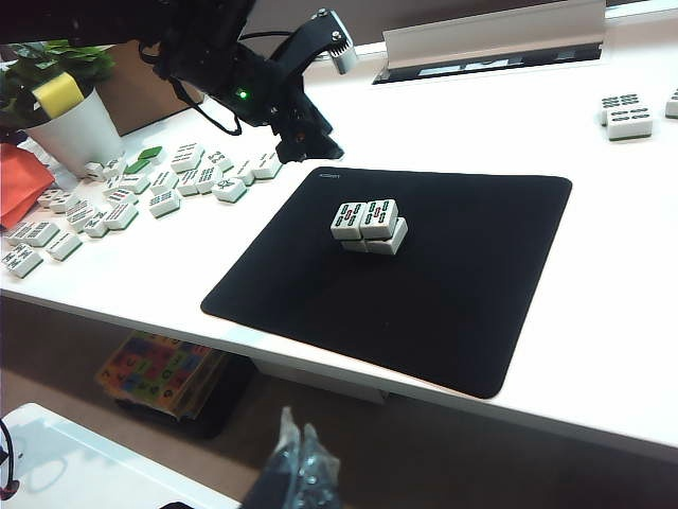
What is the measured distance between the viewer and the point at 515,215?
52.5 cm

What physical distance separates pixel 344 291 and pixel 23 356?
1.94 metres

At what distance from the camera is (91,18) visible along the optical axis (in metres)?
0.37

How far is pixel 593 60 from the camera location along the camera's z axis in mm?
702

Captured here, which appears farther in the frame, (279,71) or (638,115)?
(638,115)

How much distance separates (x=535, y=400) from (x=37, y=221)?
925mm

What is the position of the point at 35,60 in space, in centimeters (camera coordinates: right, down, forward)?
(-56.2, -34.8, 87.5)

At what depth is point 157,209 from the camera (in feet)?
2.52

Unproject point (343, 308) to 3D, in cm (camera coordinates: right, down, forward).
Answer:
(-0.1, 5.8, 50.9)

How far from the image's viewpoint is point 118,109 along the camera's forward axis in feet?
3.50

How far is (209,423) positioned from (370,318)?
40.73 inches

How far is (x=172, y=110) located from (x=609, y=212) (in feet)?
3.08

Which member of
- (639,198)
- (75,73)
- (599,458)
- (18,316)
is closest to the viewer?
(639,198)

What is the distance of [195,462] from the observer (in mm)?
1338

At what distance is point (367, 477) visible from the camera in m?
1.16

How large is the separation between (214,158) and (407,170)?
13.94 inches

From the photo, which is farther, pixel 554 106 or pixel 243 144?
pixel 243 144

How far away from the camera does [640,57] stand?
2.194 ft

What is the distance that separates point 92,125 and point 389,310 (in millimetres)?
769

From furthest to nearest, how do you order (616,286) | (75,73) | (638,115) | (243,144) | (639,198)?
(75,73) → (243,144) → (638,115) → (639,198) → (616,286)

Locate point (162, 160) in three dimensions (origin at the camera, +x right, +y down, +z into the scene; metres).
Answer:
(-0.352, -0.178, 0.932)

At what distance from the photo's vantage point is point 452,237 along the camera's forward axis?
1.741 feet

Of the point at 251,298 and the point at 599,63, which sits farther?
the point at 599,63
